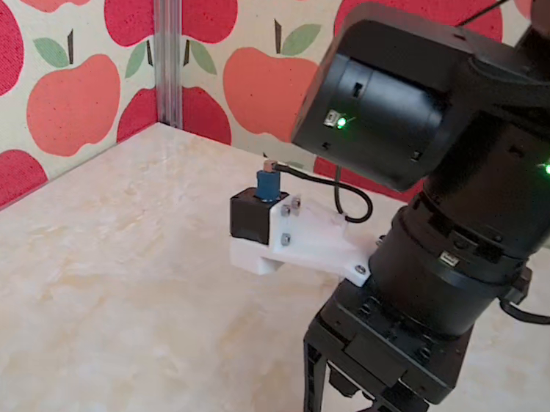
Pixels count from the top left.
range to the spot at pixel (441, 163) (centimetres) = 25.3
the spot at pixel (147, 294) depth from viewpoint (centimetres) = 48.8
the spot at pixel (250, 237) depth estimate (centimetres) = 31.0
direct distance the spot at pixel (147, 294)–the spot at pixel (134, 314) (centimetres) = 3.0
measured depth of the spot at pixel (547, 26) (centimetres) = 23.4
camera depth of the spot at pixel (134, 314) (centimetres) = 46.3
the spot at pixel (491, 106)/the spot at pixel (3, 390) farther from lens = spot at pixel (3, 390)
d(the spot at pixel (3, 390), the spot at pixel (441, 163)) (centimetres) = 35.8
